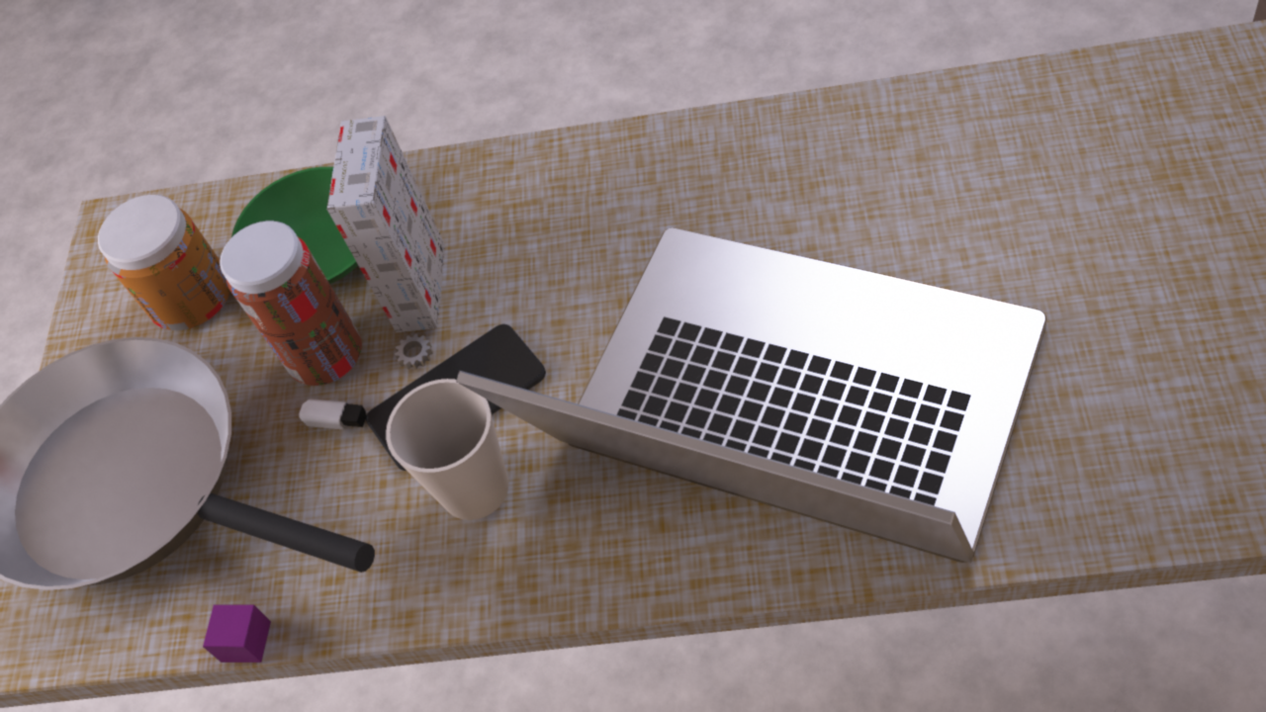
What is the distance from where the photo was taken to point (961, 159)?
1.188 meters

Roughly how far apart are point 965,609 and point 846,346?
2.426 ft

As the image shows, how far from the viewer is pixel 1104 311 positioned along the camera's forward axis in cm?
107.8

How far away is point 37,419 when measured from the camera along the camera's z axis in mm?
1181

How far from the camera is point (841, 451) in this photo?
103.4 cm

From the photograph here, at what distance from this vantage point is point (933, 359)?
1.066 meters

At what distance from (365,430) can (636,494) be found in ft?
0.814

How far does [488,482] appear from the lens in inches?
40.58

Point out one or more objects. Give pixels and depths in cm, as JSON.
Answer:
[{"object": "block", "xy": [236, 634], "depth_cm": 101.2}, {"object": "pan", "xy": [126, 469], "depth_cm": 115.3}]

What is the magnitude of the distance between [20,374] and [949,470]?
1.717 m

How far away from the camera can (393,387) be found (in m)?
1.157

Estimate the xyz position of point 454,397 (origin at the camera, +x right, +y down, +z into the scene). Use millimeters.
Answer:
(-138, 32, 1036)

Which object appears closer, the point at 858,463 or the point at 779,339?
the point at 858,463

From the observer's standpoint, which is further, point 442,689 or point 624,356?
point 442,689

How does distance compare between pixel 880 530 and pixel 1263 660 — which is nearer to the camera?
pixel 880 530

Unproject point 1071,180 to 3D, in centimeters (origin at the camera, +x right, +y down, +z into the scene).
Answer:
(37.9, -15.2, 115.5)

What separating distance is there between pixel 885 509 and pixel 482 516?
0.377 meters

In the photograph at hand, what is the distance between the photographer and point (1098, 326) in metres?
1.071
